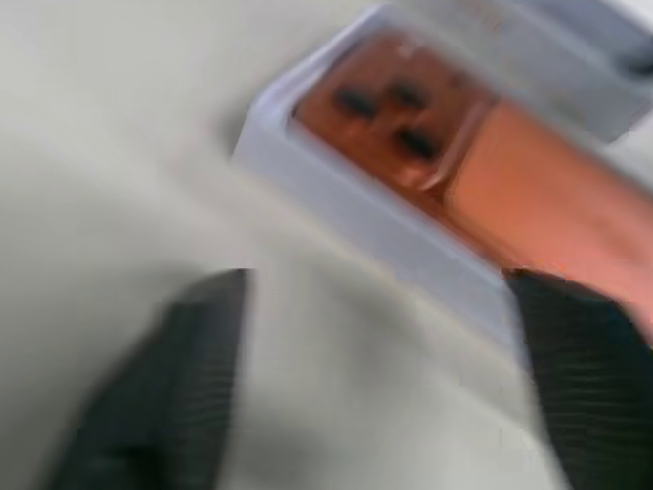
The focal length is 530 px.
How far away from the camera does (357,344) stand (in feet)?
0.430

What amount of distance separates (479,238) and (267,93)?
0.235 feet

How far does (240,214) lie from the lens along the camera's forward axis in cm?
14.3

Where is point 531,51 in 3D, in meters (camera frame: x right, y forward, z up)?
(0.102, 0.257, 0.097)

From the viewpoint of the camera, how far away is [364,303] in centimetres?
14.1

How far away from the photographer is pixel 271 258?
0.138 metres

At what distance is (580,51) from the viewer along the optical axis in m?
0.249

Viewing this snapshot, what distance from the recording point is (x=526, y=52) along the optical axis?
0.850ft

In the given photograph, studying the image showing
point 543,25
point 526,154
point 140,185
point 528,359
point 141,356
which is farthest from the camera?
point 543,25

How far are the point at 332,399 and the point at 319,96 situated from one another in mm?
85

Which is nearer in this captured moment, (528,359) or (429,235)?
(528,359)

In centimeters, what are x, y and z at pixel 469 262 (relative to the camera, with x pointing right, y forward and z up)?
(3.9, 14.2, -0.5)

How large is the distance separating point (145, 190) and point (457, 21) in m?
0.201

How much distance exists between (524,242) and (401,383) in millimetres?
54

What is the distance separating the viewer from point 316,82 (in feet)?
0.519

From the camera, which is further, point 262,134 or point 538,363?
point 262,134

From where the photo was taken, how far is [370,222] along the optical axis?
5.84 inches

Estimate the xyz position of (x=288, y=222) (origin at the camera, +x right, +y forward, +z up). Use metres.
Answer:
(-0.011, 0.149, 0.006)

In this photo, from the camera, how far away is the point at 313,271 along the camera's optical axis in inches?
5.56

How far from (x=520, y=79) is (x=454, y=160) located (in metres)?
0.141

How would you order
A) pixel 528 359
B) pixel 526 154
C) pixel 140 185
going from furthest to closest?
pixel 526 154 > pixel 140 185 > pixel 528 359

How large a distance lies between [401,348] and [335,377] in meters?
0.023

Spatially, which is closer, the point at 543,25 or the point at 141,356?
the point at 141,356
